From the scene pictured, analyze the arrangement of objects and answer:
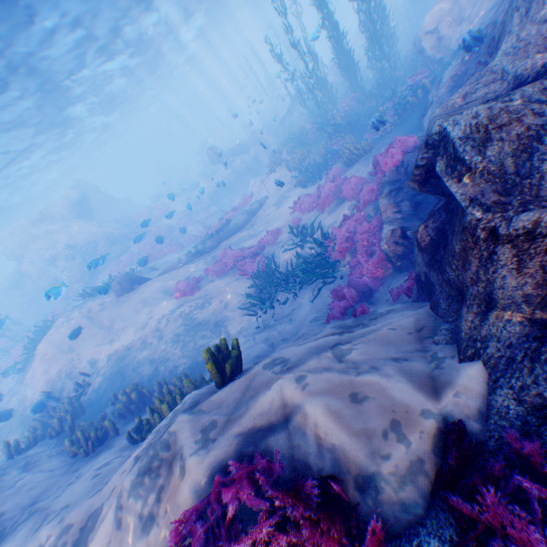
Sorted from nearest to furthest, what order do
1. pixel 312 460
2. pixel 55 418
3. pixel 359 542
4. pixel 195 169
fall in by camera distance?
1. pixel 359 542
2. pixel 312 460
3. pixel 55 418
4. pixel 195 169

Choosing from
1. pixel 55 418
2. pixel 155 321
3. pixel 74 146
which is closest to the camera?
pixel 55 418

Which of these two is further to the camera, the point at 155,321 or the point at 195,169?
the point at 195,169

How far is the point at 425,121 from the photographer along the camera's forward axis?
32.0 feet

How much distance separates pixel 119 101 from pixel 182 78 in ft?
73.7

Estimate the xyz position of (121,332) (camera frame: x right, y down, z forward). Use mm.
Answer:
(-6981, 2734, 12586)

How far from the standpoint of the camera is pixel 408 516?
2.17m

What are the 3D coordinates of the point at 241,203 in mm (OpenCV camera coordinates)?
(-2263, -4919, 19312)

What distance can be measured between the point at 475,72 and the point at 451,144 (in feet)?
17.9

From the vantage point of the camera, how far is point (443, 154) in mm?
3324

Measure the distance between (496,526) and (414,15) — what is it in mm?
33625

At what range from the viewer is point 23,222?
2831cm

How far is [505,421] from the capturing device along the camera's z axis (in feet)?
7.61

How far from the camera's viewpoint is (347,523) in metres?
2.22

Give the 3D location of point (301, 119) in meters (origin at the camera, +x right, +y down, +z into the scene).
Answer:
(2.25, -12.50, 22.16)

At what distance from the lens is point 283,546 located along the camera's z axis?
2.05 m

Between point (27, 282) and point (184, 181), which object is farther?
point (184, 181)

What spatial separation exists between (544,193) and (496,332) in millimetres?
1470

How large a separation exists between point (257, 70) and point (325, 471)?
7741 cm

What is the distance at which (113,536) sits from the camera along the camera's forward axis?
311 cm

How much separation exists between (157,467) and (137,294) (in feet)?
40.7

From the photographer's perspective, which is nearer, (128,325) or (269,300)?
(269,300)

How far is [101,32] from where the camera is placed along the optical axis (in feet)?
55.0
